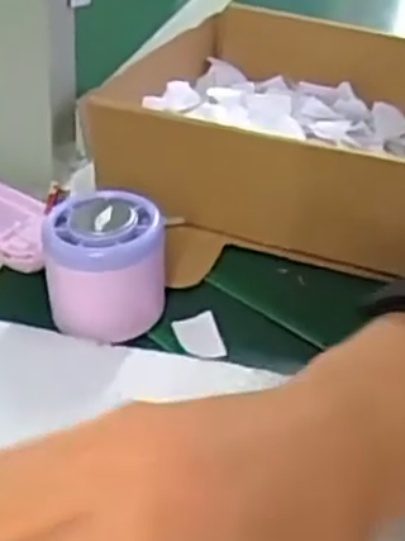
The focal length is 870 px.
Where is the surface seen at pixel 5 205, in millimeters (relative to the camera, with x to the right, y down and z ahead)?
(-106, -36, 486)

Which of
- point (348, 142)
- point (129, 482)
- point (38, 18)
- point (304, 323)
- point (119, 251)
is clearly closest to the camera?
point (129, 482)

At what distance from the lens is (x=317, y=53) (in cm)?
62.3

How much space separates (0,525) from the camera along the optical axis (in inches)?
9.82

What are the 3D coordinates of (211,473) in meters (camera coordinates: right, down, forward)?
(0.003, 0.054, 0.246)

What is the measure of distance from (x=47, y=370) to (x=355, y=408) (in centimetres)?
17.4

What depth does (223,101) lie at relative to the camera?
0.589 metres

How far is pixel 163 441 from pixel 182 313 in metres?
0.202

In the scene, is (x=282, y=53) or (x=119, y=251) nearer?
(x=119, y=251)

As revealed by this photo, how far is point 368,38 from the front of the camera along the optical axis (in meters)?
0.610

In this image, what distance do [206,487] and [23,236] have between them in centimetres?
23.9

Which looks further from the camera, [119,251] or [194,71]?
[194,71]

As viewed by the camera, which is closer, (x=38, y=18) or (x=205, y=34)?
(x=38, y=18)

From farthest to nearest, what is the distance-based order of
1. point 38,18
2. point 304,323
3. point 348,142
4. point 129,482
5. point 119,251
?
point 348,142
point 38,18
point 304,323
point 119,251
point 129,482

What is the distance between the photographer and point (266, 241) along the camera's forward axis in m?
0.495

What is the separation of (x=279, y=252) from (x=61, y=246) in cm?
13.8

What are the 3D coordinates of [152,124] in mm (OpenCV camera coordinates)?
(-27, -80, 477)

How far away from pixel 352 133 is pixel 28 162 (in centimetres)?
21.6

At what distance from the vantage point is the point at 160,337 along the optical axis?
0.435 meters

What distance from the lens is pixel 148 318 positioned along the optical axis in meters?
0.438

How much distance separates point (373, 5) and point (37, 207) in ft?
2.351

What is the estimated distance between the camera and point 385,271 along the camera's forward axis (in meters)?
0.472

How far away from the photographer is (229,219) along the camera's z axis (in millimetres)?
496
